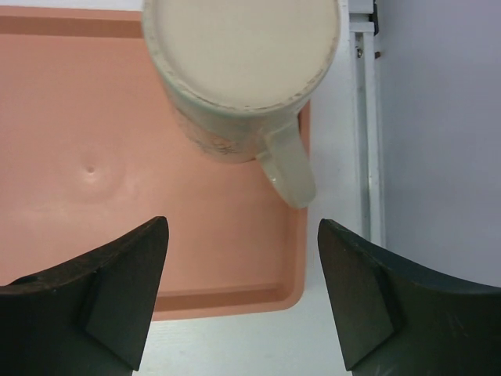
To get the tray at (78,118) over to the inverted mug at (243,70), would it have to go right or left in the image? right
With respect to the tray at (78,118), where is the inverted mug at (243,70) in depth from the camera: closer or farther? closer
